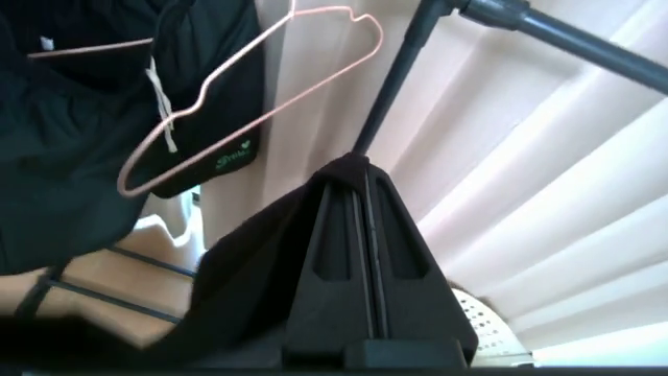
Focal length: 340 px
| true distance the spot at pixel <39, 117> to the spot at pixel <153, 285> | 81 cm |
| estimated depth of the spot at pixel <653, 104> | 49 cm |
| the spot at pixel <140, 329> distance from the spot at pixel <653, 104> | 132 cm |
